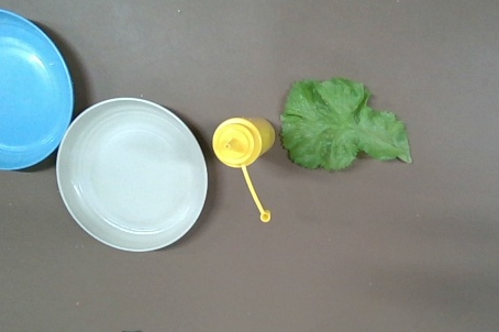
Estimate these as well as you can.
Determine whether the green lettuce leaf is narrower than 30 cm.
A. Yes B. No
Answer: A.
